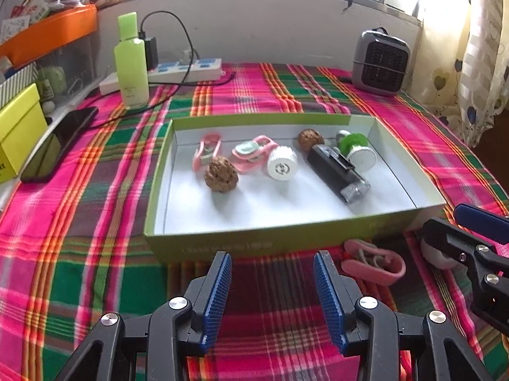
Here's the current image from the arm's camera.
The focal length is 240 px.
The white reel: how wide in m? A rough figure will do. 0.03 m.
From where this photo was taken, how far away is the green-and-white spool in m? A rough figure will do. 0.22 m.
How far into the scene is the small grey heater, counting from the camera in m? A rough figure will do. 0.38 m.
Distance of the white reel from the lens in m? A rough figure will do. 0.21 m.
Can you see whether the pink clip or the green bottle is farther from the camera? The green bottle.
